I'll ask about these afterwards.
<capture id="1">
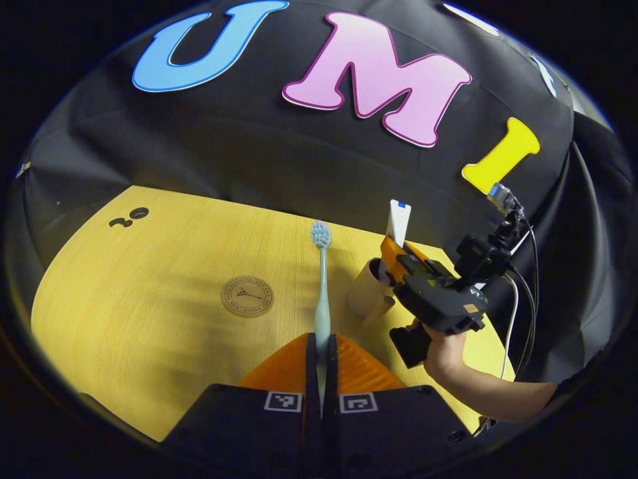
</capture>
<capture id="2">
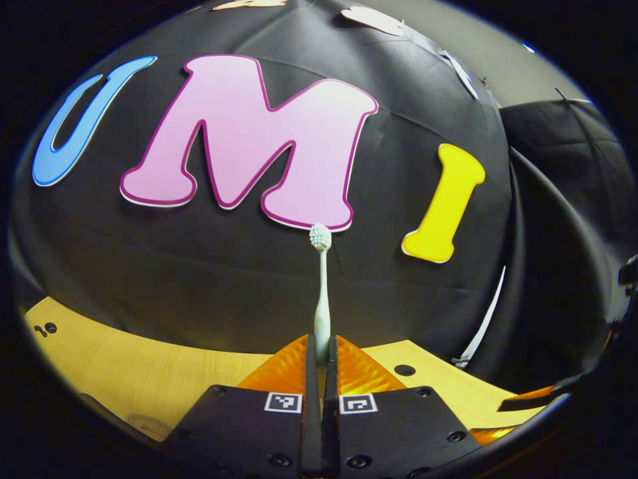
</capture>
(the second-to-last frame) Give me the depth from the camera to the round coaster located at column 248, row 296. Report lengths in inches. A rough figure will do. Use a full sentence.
The camera depth at the round coaster located at column 248, row 296 is 13 in.
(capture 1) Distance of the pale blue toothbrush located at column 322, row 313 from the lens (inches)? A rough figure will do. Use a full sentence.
The distance between the camera and the pale blue toothbrush located at column 322, row 313 comes out to 5 in.
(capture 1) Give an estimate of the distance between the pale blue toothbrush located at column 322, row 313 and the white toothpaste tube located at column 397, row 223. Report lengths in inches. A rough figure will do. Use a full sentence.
distance from the pale blue toothbrush located at column 322, row 313 to the white toothpaste tube located at column 397, row 223 is roughly 9 in
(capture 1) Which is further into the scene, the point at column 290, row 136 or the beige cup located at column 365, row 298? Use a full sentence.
For the point at column 290, row 136 versus the beige cup located at column 365, row 298, the deeper object is the point at column 290, row 136.
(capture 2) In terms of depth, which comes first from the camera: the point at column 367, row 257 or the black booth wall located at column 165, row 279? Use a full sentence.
Weighing the point at column 367, row 257 against the black booth wall located at column 165, row 279 for camera distance, the nearer is the black booth wall located at column 165, row 279.
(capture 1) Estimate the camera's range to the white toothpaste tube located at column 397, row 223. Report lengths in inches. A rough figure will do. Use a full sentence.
The photo places the white toothpaste tube located at column 397, row 223 at a depth of 12 in.
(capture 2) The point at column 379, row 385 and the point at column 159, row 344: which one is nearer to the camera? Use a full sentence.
Looking at the point at column 379, row 385 and the point at column 159, row 344, what sits nearer the lens is the point at column 379, row 385.
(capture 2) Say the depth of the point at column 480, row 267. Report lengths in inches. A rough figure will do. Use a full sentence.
The camera is separated from the point at column 480, row 267 by 20 in.
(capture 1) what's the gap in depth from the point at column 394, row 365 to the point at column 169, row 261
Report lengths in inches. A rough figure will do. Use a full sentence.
From the viewpoint, the point at column 169, row 261 is farther than the point at column 394, row 365 by approximately 2 in.
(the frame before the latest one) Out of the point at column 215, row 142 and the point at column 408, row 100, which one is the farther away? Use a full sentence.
Of the point at column 215, row 142 and the point at column 408, row 100, the more distant from the viewpoint is the point at column 215, row 142.
